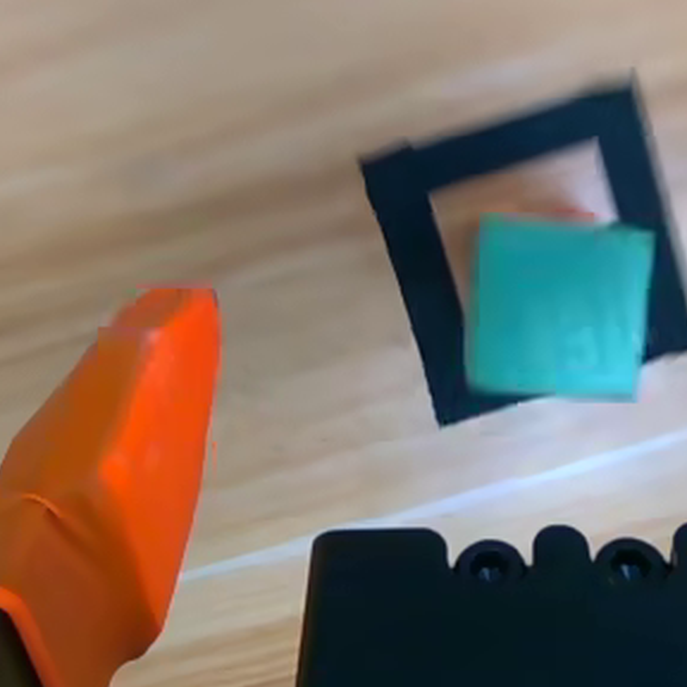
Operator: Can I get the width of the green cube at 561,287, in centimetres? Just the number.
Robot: 4.9
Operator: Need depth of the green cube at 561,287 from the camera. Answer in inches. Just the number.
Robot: 10.4
